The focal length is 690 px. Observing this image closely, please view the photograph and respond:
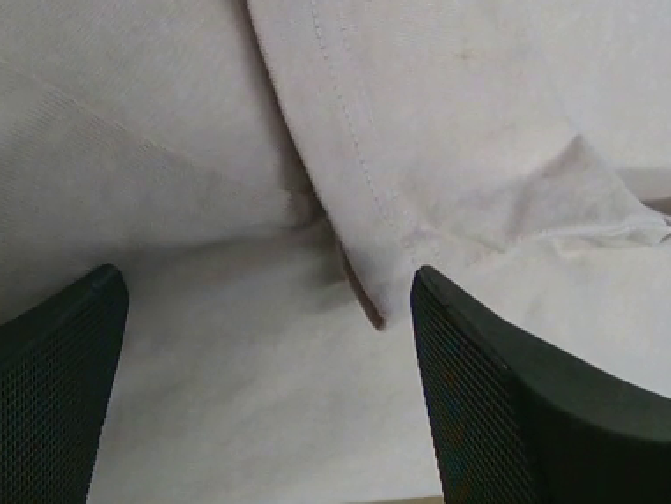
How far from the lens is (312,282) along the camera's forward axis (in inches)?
7.20

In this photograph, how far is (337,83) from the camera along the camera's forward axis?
161 mm

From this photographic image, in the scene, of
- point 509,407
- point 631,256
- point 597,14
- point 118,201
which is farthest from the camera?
point 631,256

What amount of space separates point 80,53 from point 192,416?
0.094 metres

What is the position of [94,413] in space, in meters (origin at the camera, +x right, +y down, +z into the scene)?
(-0.045, 0.030, 0.129)

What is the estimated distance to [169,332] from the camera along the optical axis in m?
0.166

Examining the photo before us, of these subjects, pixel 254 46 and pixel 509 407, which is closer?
pixel 509 407

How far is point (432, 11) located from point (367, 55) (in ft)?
0.075

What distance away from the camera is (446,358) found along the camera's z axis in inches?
4.77

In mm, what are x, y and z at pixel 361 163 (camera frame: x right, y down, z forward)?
(6, -22, 171)

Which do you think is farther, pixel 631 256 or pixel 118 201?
pixel 631 256

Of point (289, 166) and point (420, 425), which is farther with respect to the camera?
point (420, 425)

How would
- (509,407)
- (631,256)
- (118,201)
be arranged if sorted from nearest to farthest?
(509,407) → (118,201) → (631,256)

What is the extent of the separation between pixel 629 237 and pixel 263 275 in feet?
0.437

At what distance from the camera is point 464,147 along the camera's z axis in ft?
0.618

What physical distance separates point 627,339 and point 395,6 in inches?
6.35

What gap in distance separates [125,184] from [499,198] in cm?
10.8

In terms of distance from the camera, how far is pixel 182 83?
0.473ft

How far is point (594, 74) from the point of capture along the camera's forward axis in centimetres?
21.4

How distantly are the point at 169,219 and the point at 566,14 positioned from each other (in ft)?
0.411

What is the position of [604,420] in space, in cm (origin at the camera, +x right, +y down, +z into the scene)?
(2.7, 1.7, 7.2)

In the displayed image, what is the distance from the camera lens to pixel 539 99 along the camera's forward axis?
201mm

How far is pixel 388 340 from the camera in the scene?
20.0cm
